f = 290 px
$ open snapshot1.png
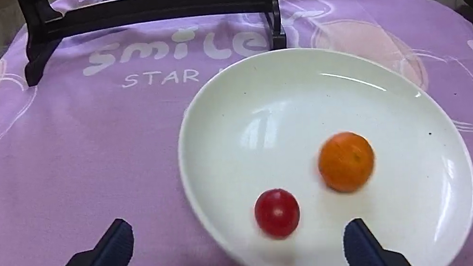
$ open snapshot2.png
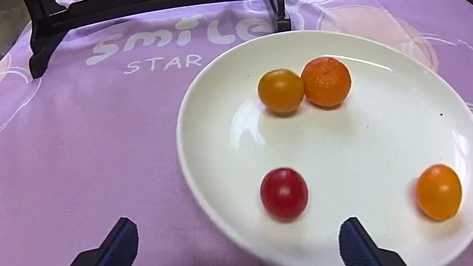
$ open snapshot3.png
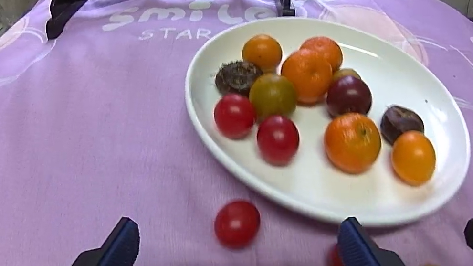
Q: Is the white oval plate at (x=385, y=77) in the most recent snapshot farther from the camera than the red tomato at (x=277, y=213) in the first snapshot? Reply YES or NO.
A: YES
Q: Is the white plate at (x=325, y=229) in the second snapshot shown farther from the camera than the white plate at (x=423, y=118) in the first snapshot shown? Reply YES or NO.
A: NO
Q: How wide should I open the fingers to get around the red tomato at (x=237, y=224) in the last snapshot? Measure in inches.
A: 1 inch
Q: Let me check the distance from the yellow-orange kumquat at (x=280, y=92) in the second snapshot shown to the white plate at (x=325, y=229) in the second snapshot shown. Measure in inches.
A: 4 inches
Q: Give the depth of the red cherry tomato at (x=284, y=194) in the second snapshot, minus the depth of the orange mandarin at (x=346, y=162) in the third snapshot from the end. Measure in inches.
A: -1 inch
